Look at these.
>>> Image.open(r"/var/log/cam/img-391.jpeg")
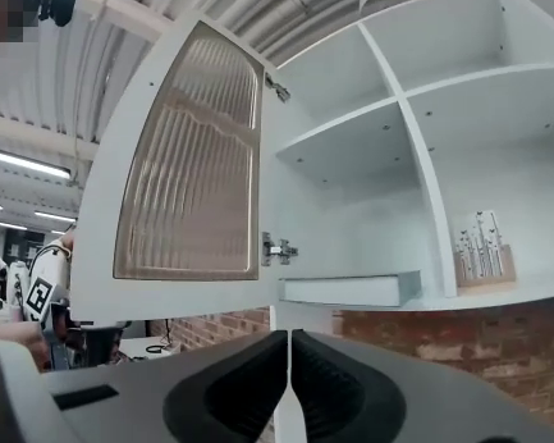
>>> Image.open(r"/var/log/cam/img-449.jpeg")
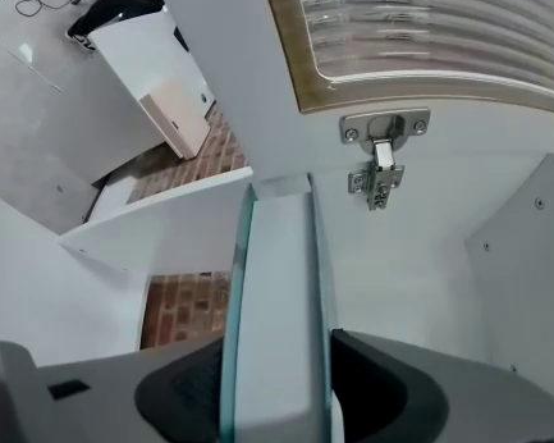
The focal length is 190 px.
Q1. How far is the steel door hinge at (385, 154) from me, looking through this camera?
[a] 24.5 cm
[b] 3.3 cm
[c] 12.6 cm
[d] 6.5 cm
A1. c

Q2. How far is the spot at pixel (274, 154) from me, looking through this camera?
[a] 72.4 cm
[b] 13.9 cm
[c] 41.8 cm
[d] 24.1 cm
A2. b

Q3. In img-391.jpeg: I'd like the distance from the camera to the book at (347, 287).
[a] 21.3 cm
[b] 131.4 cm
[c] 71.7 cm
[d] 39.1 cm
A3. a

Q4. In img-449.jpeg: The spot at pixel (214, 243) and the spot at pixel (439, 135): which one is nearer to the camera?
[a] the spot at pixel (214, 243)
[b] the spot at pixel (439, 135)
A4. b

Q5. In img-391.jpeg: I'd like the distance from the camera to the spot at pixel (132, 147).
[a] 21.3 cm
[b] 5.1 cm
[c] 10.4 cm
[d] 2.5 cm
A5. a

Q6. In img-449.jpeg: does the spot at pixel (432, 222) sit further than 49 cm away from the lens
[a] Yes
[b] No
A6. b

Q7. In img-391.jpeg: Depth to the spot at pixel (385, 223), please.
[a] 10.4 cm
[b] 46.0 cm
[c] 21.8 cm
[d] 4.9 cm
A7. b

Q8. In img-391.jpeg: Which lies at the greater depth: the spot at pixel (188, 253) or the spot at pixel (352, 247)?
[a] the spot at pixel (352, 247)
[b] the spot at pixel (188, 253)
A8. a

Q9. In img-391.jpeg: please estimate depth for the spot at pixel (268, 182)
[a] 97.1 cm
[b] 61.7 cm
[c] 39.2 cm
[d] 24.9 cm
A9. c

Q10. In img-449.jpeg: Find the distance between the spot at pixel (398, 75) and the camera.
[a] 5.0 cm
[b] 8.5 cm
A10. b

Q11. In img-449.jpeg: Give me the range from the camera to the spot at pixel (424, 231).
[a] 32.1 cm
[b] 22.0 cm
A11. b

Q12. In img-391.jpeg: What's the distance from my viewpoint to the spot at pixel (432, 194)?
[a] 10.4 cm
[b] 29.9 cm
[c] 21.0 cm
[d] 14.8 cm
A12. c

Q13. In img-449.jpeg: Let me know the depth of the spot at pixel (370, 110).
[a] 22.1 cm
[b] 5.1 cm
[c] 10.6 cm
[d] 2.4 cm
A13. c

